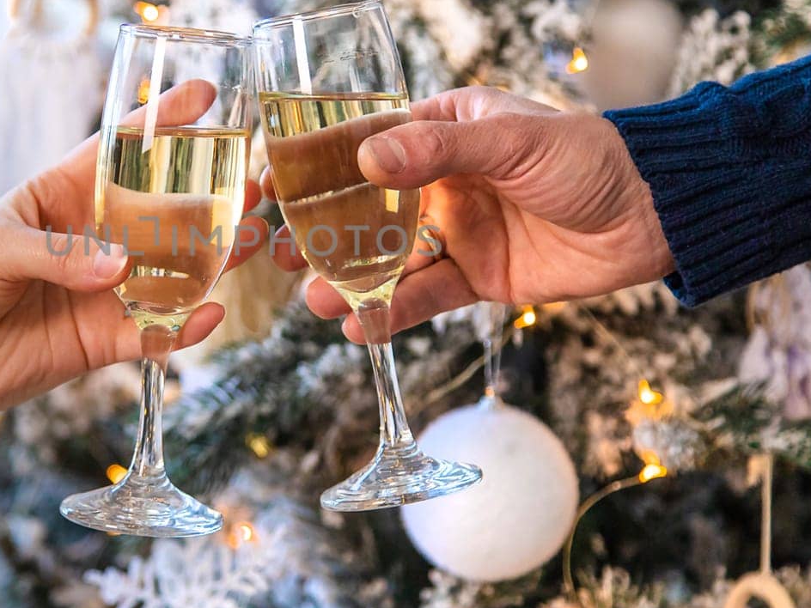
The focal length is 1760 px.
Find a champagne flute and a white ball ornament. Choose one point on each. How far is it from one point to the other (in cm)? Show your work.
Champagne flute: pixel (167, 231), depth ≈ 64.7 cm
White ball ornament: pixel (501, 499), depth ≈ 76.8 cm
Offset across the image ≈ 18.3 cm
Depth offset = 76.8 − 64.7 = 12.1 cm
Total distance = √(offset across the image² + depth offset²) = √(18.3² + 12.1²) = 21.9 cm
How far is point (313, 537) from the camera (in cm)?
89.6
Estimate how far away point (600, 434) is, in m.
0.853
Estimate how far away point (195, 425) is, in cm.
82.8
